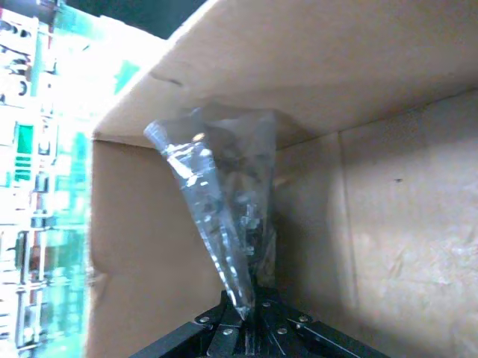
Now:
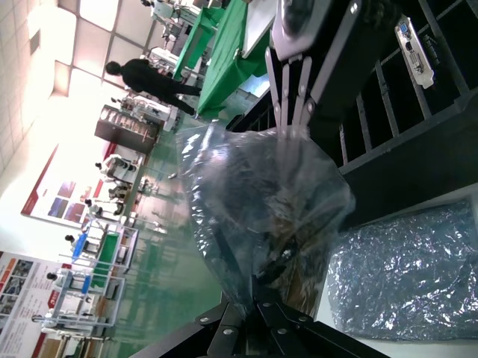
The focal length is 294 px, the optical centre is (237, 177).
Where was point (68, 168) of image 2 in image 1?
out of view
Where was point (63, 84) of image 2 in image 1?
out of view
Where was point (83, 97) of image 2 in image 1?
out of view
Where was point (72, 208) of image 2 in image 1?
out of view
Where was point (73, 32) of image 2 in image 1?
out of view
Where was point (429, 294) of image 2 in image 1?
out of view
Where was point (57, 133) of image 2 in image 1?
out of view
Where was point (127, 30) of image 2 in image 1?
out of view
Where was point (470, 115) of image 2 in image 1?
out of view
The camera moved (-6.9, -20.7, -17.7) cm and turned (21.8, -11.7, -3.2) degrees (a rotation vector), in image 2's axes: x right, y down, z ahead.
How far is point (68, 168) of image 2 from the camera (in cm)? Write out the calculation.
In image 1: out of view, so can't triangulate
Depth by eye ≈ 706.8 cm
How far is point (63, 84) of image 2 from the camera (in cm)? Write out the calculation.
In image 1: out of view, so can't triangulate
Depth by eye ≈ 723.1 cm
